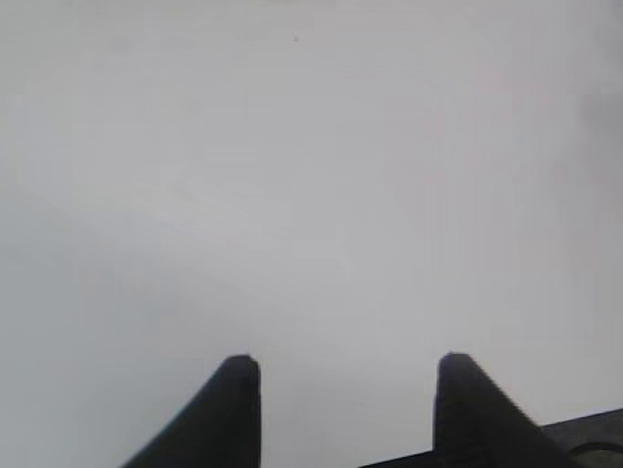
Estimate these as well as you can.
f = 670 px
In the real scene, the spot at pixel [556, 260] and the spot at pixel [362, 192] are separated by 5.2 inches, point to point.
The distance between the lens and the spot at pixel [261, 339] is 15.4 inches.
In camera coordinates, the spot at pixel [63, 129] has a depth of 14.8 inches.
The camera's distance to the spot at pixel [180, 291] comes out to 15.2 inches.
